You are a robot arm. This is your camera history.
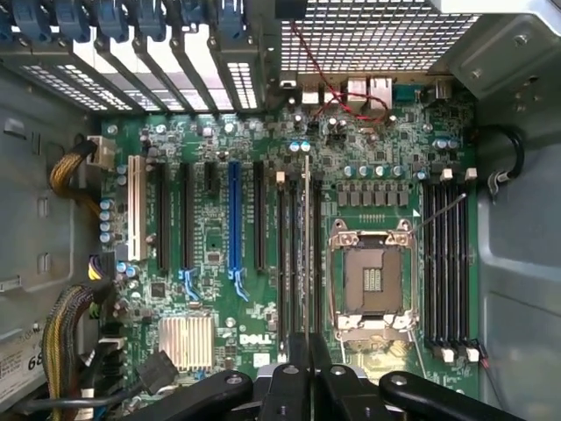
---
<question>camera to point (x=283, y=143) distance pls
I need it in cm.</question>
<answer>29.9 cm</answer>
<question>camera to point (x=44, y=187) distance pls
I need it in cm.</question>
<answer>23.6 cm</answer>
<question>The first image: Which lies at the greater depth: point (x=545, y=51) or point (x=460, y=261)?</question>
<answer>point (x=460, y=261)</answer>
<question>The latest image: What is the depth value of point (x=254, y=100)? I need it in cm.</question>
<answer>26.8 cm</answer>
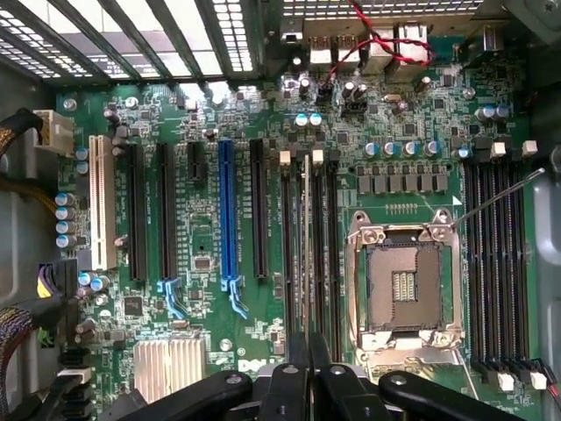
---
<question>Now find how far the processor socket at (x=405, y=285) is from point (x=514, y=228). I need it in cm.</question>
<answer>8.3 cm</answer>
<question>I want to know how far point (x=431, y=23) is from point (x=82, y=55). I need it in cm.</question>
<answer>20.6 cm</answer>
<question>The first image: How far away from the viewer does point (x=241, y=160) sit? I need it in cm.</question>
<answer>29.8 cm</answer>
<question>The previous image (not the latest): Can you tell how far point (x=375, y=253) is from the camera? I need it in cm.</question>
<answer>29.6 cm</answer>
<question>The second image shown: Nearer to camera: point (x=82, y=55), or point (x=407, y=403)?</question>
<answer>point (x=407, y=403)</answer>
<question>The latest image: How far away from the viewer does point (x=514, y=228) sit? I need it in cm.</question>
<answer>23.2 cm</answer>
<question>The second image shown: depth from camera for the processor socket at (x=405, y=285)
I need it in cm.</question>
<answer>23.4 cm</answer>
